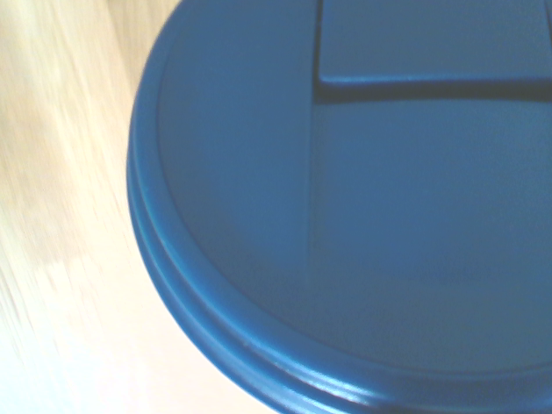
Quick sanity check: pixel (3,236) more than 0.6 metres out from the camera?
Nope.
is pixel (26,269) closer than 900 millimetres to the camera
Yep.
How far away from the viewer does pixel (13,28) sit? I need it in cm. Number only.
31.2
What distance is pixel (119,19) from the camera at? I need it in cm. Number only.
31.1
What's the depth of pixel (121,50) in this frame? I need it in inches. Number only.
12.5
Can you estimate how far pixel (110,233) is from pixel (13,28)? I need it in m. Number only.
0.138
